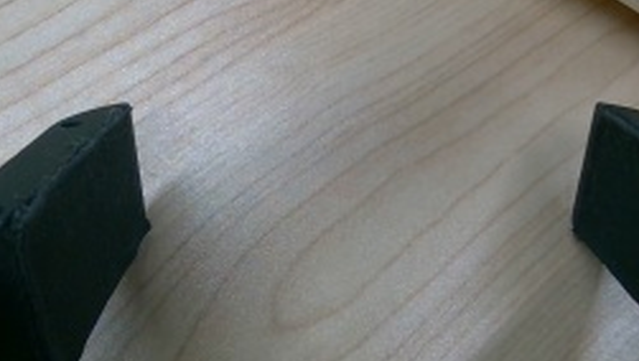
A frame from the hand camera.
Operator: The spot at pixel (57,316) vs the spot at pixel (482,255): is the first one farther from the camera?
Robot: No
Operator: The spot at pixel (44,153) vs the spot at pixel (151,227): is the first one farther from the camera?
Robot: No
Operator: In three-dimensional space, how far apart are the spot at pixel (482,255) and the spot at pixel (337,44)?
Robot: 5.5 centimetres
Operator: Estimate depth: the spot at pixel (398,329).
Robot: 10.4 centimetres
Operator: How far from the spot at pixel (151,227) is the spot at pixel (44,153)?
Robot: 3.4 centimetres
